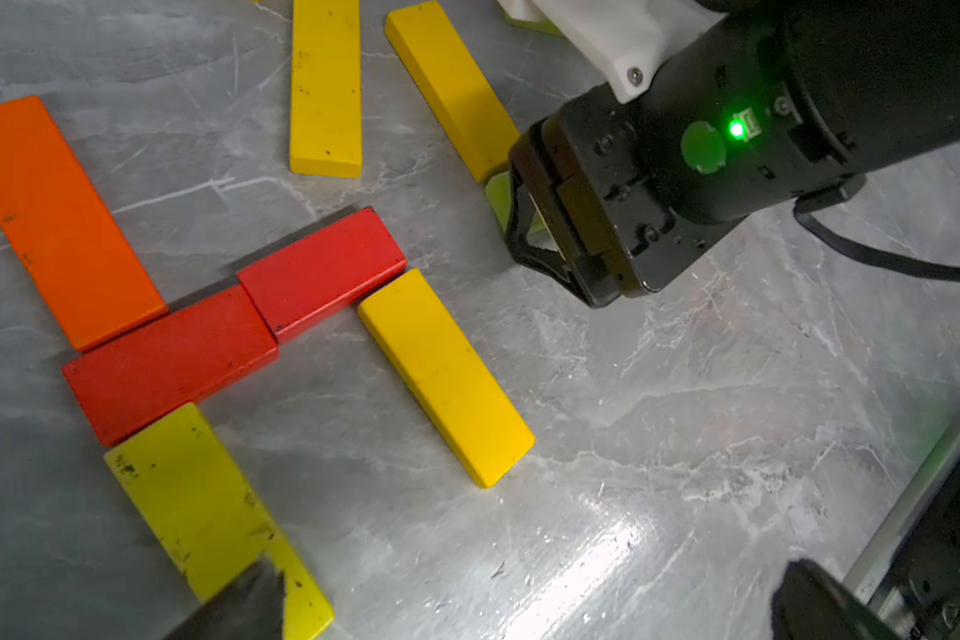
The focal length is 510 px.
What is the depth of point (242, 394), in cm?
20.1
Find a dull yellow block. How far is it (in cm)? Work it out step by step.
Location: (472, 115)
Endpoints: (427, 103), (480, 71)
Size in pixels = sqrt((480 - 427)^2 + (103 - 71)^2) = 62 px
True size: about 3.3 cm
Depth = focal length * true size / size in pixels = 510 * 3.3 / 62 = 27.1 cm
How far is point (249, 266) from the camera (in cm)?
20.1
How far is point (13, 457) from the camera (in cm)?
17.0
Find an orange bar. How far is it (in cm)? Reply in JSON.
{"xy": [50, 211], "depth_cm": 18.1}
